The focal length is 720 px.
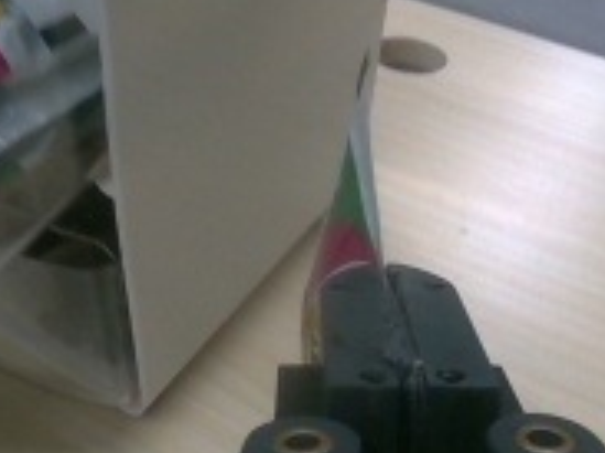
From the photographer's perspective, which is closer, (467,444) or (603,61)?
(467,444)

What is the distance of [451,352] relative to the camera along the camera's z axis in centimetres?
8.8

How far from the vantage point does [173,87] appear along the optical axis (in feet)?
0.540

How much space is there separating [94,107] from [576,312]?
0.707 ft

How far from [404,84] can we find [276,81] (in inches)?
8.98

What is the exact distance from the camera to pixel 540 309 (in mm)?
292

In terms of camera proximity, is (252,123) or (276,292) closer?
(252,123)

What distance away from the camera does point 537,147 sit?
386 mm

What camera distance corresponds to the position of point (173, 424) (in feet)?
0.776

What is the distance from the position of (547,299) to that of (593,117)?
0.165m

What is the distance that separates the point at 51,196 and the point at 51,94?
2.4 cm

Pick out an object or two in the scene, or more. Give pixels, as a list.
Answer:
- packet (342, 219)

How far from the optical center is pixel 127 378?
20.5cm

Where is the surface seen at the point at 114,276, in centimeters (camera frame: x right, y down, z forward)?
(-4.7, 1.3, 17.9)

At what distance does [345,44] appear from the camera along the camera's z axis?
0.811 ft

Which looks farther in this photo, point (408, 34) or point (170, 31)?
point (408, 34)

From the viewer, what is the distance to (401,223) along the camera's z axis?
12.90 inches

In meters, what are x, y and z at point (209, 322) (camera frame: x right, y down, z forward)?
(-0.031, 0.032, 0.237)
